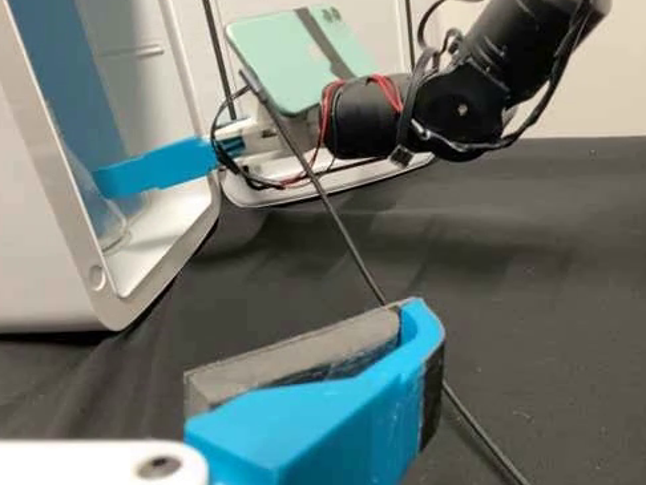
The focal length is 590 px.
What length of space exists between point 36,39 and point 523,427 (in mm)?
496

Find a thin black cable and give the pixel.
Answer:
(344,237)

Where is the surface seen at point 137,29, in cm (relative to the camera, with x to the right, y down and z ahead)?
(-17.6, -20.2, 58.4)

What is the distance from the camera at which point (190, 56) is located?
0.604 m

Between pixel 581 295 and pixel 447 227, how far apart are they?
14.6 cm

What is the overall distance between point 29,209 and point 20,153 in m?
0.037

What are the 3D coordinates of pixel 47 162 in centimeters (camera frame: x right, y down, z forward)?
(-17.1, -4.9, 38.1)

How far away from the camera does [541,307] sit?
15.18 inches

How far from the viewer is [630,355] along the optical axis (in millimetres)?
331

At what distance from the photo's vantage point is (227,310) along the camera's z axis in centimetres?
44.8

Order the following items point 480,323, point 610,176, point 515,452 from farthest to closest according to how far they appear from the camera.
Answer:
1. point 610,176
2. point 480,323
3. point 515,452

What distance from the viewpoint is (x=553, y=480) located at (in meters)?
0.266

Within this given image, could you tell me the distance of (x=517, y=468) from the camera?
27.5 centimetres

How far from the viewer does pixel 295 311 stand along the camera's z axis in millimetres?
431

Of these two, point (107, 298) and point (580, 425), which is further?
point (107, 298)

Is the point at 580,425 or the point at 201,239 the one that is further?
the point at 201,239

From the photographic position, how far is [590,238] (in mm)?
457

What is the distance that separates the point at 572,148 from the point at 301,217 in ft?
0.993
